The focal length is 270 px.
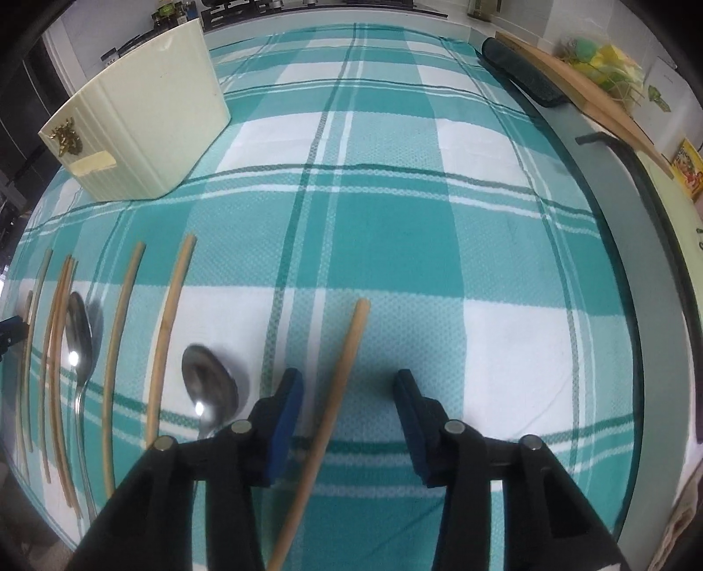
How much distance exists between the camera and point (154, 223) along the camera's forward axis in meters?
0.160

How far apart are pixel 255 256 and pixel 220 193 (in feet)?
0.220

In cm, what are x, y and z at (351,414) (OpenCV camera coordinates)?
(0.2, 5.0, 11.6)

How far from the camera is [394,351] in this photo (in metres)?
0.125

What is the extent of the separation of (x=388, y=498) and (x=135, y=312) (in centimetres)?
18.2

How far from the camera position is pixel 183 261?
0.146m

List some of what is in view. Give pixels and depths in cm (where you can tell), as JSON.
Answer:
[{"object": "spoon", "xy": [209, 387], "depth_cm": 10.4}, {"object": "cream utensil holder", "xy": [141, 123]}, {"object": "wooden board", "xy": [593, 97]}]

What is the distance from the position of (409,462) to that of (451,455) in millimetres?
48

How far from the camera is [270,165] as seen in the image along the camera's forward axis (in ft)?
0.567

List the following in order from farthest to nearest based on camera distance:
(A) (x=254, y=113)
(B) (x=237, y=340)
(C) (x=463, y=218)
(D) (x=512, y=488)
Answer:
(A) (x=254, y=113) > (C) (x=463, y=218) > (B) (x=237, y=340) > (D) (x=512, y=488)

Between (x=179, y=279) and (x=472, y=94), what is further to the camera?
(x=472, y=94)

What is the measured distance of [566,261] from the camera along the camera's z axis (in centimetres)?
14.0

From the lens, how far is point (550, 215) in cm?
15.5

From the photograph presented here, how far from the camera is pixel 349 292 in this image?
5.38 inches

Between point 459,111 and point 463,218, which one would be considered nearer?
point 463,218

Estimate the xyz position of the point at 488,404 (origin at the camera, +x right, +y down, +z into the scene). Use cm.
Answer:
(7.0, 5.0, 11.4)

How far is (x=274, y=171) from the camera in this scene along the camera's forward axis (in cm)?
17.0

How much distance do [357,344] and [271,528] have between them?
10.6 cm
